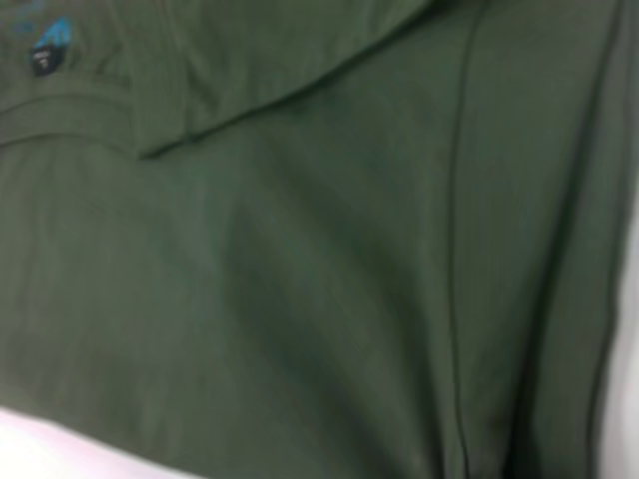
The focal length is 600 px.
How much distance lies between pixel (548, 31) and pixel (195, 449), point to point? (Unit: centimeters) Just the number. 19.9
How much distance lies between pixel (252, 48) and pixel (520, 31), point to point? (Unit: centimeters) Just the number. 10.9
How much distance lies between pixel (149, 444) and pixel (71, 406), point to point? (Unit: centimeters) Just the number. 4.7
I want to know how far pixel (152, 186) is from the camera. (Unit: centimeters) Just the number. 26.4
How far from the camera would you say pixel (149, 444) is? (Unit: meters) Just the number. 0.248
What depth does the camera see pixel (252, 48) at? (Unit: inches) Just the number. 10.1
